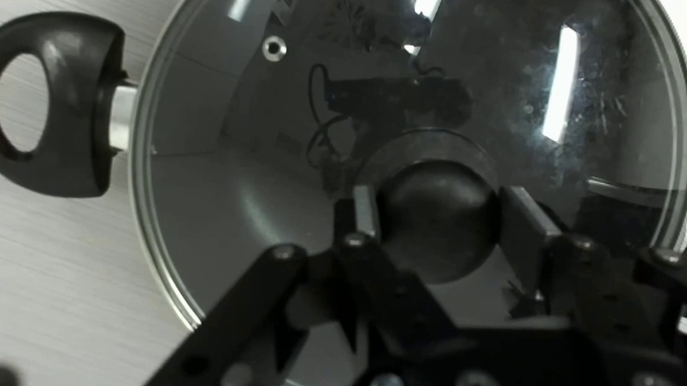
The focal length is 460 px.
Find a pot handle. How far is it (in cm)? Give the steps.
Pixel: (69, 106)
Opposite edges: (31, 190), (61, 12)
Size in the image = √((61 - 31)² + (190 - 12)²) = 181 px
True size ≈ 8.5 cm
Depth = focal length × true size / size in the image = 460 × 8.5 / 181 = 21.6 cm
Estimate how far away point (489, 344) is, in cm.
9.2
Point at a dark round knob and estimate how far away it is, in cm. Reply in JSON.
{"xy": [439, 221], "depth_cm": 15.8}
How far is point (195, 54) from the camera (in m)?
0.199
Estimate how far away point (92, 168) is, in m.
0.219
